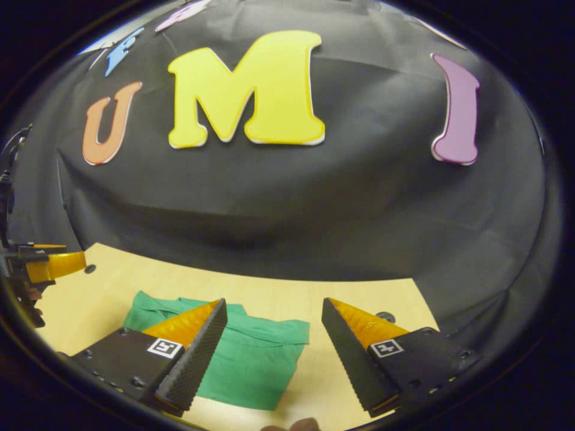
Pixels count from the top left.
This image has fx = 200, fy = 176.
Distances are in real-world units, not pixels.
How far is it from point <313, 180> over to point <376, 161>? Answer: 0.131 m
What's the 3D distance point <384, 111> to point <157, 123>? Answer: 0.497 m
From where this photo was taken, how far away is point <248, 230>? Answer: 0.442 m
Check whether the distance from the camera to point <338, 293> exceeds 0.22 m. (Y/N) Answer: Y
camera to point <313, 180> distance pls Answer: 0.363 m
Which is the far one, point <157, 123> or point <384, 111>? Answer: point <157, 123>
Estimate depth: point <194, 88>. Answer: 0.292 m
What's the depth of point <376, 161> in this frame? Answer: 0.324 m
